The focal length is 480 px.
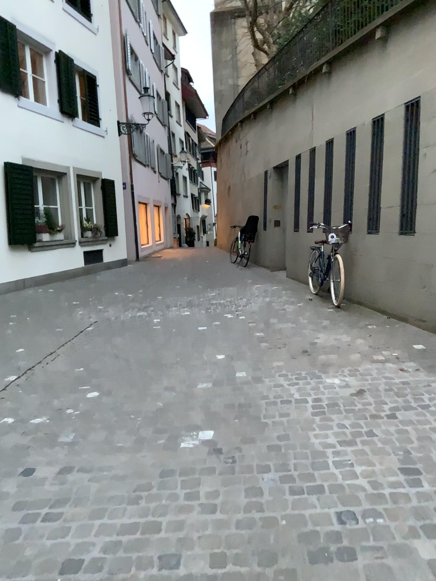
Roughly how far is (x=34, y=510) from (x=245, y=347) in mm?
2706

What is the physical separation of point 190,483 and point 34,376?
2313 millimetres

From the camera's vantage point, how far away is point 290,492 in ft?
7.27

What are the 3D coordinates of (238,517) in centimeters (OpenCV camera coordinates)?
(9, 100, 206)

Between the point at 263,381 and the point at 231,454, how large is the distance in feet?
3.74

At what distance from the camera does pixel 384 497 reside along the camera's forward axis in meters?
2.13

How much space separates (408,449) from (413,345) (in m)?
1.87

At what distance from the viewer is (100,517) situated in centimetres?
213

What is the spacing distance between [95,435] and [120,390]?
2.55 feet

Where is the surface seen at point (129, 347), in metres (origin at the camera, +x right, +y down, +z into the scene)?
(-0.89, 0.64, 4.92)

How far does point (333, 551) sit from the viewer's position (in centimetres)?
183

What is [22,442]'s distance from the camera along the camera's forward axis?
9.57 ft

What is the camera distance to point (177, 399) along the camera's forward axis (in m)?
3.45

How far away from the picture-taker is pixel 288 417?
9.92ft

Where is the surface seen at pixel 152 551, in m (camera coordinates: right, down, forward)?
(-0.26, 1.05, 1.90)

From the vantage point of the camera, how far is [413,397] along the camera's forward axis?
10.4ft

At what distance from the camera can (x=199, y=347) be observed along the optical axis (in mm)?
4758
